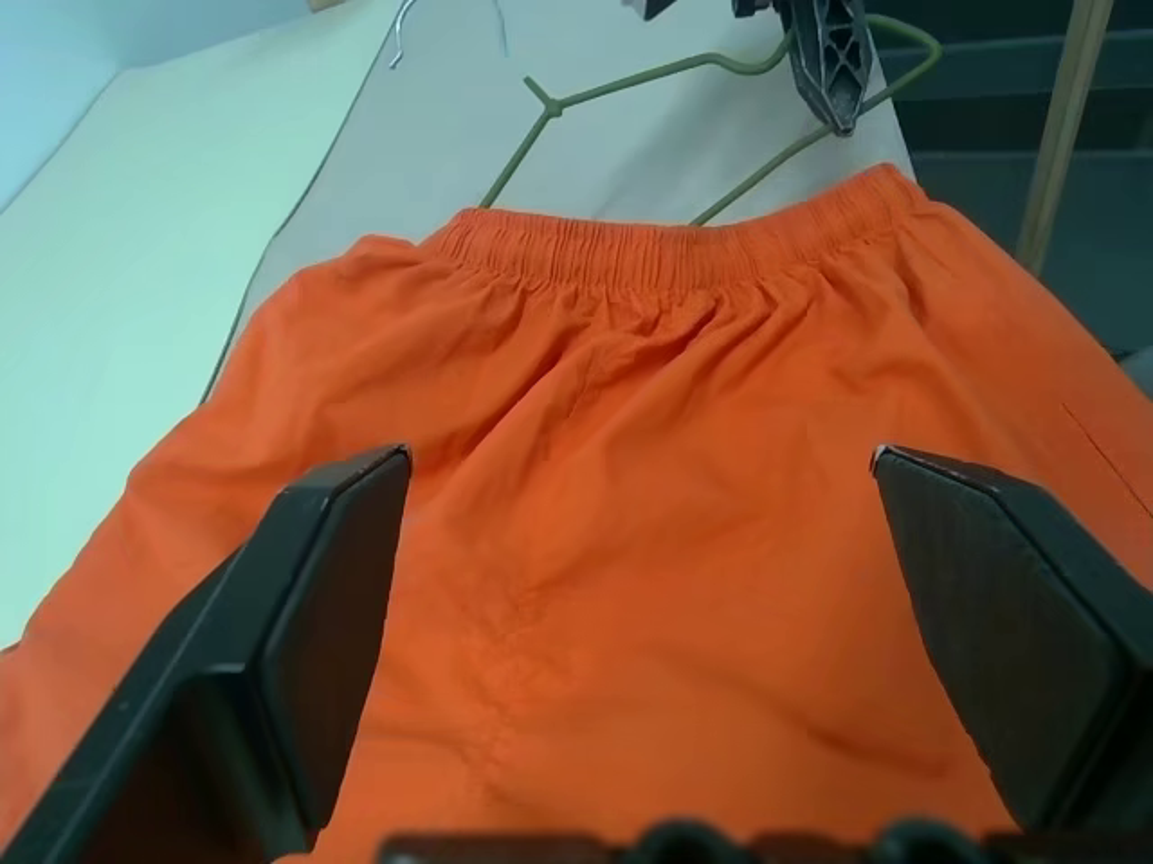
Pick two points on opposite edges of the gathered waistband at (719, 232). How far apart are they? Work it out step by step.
True span ~ 18.9 cm
Endpoints: (460, 261), (906, 212)
Span in pixels = sqrt((906 - 460)**2 + (261 - 212)**2) = 449 px
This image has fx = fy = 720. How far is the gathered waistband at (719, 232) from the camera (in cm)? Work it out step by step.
Distance = focal length * true span / span in pixels = 720 * 18.9 / 449 = 30.3 cm
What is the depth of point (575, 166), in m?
0.418
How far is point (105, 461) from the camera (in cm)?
40.7
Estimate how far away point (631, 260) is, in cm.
30.5
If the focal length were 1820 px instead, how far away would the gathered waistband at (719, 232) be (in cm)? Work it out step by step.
Distance = focal length * true span / span in pixels = 1820 * 18.9 / 449 = 76.6 cm
